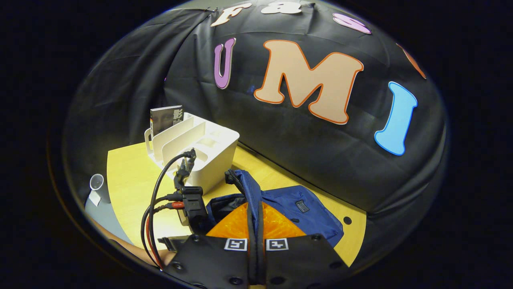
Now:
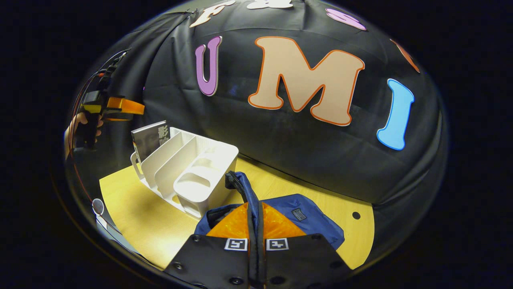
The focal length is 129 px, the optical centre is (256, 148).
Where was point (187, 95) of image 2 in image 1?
[204, 87]
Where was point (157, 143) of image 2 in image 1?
[170, 123]
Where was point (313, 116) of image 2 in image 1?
[311, 113]
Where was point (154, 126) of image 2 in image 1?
[171, 108]
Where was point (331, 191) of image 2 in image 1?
[325, 192]
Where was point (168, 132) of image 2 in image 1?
[182, 115]
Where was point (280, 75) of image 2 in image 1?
[283, 74]
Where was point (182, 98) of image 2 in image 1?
[199, 89]
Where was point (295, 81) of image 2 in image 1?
[296, 80]
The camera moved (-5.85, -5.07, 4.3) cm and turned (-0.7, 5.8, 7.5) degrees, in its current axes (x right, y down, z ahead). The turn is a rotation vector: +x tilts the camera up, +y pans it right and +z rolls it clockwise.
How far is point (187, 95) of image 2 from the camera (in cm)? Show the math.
In image 1: (204, 87)
Lens distortion: too large to triangulate
Estimated depth ≈ 52.4 cm
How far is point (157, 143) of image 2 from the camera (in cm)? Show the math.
In image 1: (170, 123)
Lens distortion: too large to triangulate
Estimated depth ≈ 33.8 cm
